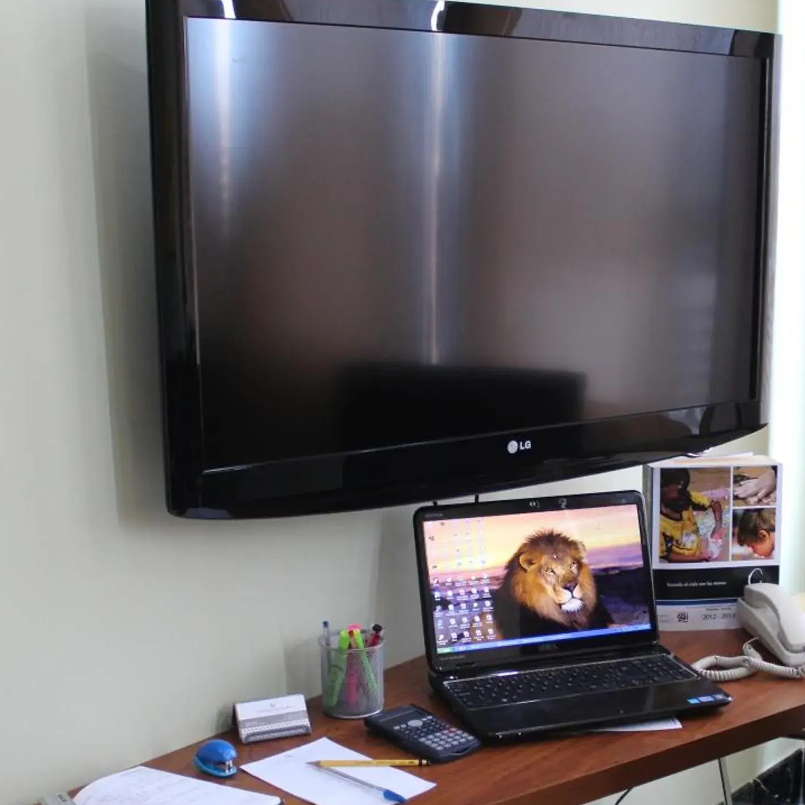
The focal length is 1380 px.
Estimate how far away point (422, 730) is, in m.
1.85
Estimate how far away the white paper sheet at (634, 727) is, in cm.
192.7
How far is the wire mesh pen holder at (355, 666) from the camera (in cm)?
193.9
